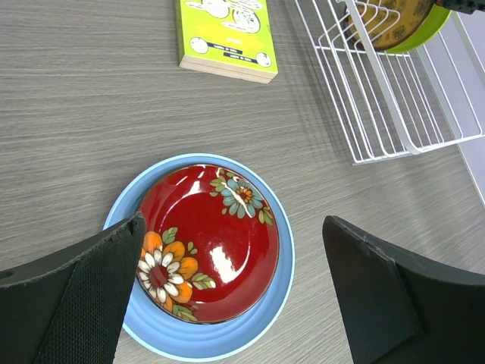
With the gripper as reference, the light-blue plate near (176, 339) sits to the left.
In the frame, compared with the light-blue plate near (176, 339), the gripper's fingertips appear higher.
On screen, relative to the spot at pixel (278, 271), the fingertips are higher.
